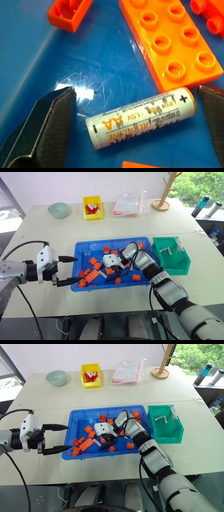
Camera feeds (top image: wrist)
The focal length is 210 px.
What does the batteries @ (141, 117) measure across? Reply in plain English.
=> Approximately 13 millimetres.
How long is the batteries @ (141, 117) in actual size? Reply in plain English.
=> About 48 millimetres, I think.
